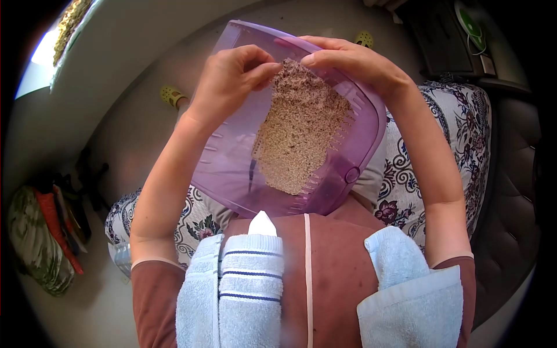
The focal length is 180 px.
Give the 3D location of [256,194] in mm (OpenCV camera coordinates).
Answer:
(-36, 22, 353)

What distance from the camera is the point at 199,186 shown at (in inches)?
10.10

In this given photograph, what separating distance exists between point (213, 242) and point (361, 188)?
310 millimetres

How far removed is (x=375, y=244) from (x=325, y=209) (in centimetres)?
10.9

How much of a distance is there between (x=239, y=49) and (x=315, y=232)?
22.2cm

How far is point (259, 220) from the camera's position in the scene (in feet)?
0.707

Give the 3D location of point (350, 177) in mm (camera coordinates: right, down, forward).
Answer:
(112, -10, 248)

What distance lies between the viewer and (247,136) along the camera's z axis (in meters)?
0.268

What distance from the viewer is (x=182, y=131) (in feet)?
0.552

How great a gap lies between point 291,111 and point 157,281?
294mm

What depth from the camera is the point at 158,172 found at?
18.1 cm

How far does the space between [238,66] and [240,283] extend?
8.24 inches

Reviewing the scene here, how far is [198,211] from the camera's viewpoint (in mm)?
521

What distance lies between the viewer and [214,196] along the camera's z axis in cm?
26.2

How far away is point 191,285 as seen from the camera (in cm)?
15.6

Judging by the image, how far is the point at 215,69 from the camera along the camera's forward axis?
0.144 m

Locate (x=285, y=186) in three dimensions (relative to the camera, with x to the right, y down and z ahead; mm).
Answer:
(19, 4, 308)
